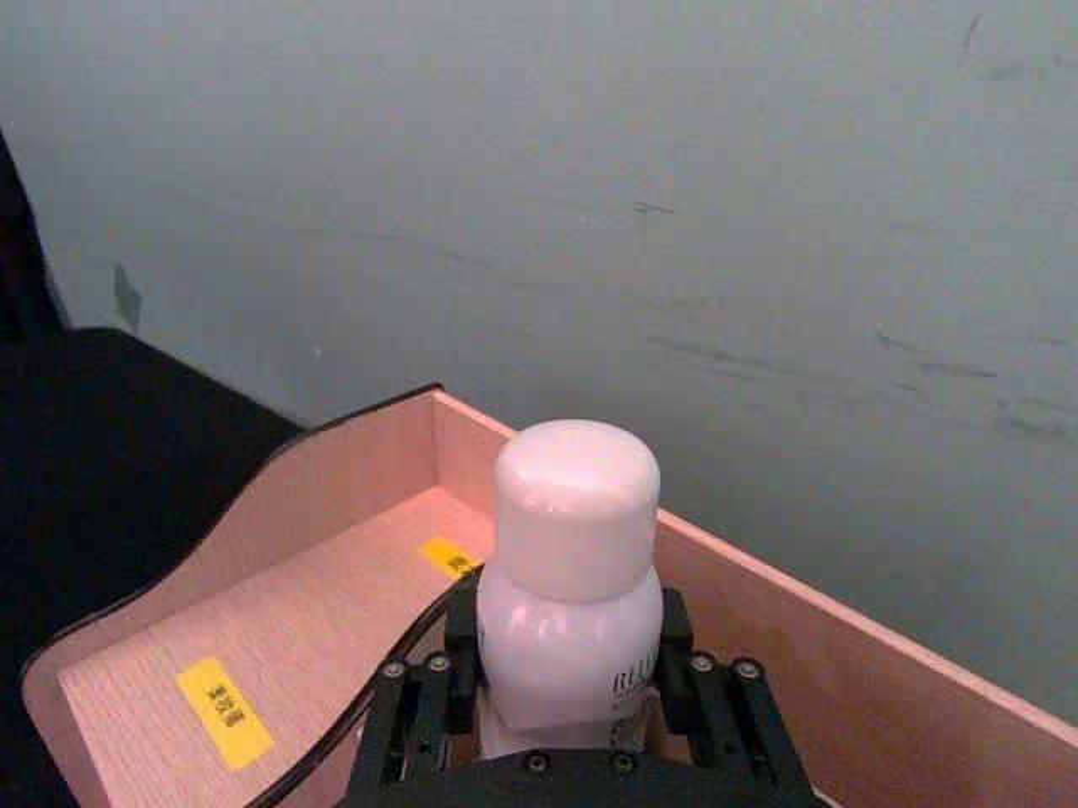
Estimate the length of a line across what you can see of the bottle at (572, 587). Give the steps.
Real span ~ 3.8 cm
Edges: (478, 589), (659, 587)
Span in the image = sqrt((659 - 478)**2 + (589 - 587)**2) = 181 px
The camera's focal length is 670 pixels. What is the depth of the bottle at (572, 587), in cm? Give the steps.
Distance from the camera = focal length * real span / span in the image = 670 * 3.8 / 181 = 14.1 cm
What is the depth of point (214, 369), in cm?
63.8
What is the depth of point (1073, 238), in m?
0.20
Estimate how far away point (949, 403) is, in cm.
24.5
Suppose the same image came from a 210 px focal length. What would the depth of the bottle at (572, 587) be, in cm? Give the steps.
Distance from the camera = focal length * real span / span in the image = 210 * 3.8 / 181 = 4.4 cm
